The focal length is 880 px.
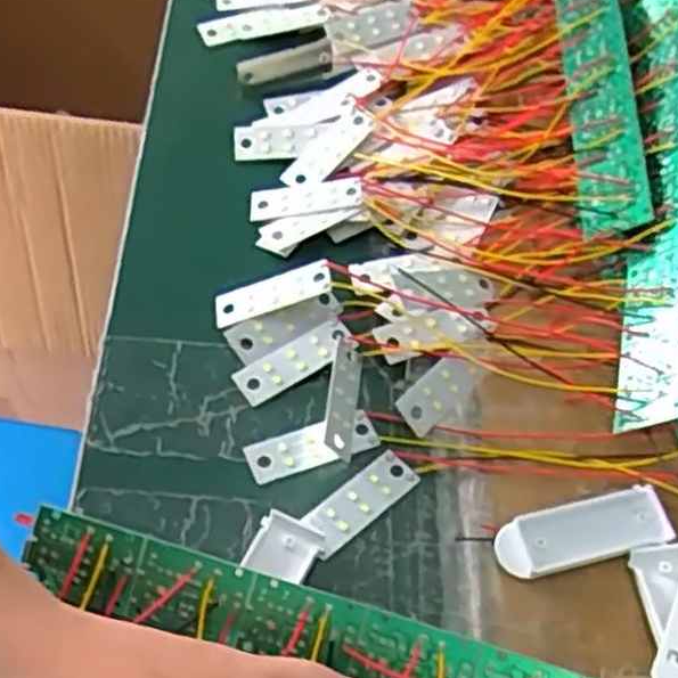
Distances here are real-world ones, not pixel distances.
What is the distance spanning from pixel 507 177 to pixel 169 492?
18.7 centimetres

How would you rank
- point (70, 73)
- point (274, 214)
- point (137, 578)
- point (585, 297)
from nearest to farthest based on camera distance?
point (137, 578)
point (585, 297)
point (274, 214)
point (70, 73)

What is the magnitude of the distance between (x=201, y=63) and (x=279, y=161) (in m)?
0.084

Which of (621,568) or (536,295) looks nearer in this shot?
(621,568)

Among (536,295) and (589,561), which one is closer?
(589,561)

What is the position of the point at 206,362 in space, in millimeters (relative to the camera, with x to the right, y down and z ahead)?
(-49, 10, 331)

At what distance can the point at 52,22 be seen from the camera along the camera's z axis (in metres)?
1.216

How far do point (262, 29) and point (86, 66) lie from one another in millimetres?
862

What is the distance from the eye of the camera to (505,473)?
302 mm

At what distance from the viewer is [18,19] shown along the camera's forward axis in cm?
121.5

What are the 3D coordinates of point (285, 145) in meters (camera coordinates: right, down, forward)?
(-0.023, -0.083, 0.398)

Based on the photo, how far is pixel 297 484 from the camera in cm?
30.0

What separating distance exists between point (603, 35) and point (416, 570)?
0.789 feet

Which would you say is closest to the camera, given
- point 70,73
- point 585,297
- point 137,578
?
point 137,578

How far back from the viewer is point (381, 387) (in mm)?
328

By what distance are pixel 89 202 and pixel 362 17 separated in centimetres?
43.3

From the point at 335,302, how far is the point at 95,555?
0.135 meters

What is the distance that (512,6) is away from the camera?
428 mm

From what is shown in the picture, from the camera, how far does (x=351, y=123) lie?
397 millimetres

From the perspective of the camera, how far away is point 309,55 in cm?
43.4

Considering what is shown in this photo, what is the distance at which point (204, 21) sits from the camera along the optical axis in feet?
1.509

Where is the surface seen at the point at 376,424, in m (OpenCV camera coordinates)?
(0.014, 0.031, 0.315)
